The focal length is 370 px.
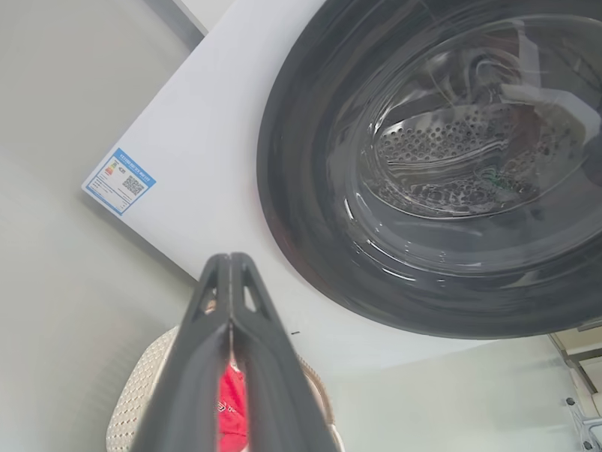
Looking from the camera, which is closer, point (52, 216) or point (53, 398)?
point (53, 398)

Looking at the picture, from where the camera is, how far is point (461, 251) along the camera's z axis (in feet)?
1.522

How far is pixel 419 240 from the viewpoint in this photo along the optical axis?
1.549 feet

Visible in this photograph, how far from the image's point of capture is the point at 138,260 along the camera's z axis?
1.844 feet

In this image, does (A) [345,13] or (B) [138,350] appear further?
(B) [138,350]

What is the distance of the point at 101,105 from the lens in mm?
653

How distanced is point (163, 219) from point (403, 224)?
0.330 meters

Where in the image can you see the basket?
(136, 409)

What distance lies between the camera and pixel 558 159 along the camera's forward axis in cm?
42.4

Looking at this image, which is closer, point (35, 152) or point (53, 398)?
point (53, 398)

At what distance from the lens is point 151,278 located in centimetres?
56.5

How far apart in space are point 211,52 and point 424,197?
0.293 m

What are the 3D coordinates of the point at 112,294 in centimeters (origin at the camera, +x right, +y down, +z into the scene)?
(-27.6, 10.1, 49.8)

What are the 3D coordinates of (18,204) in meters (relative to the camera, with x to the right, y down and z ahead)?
(-0.385, -0.031, 0.442)

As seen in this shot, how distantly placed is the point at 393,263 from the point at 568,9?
0.286 meters

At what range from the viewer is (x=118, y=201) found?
51.3 cm

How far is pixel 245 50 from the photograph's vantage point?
368 millimetres

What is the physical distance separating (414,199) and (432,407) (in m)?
0.914
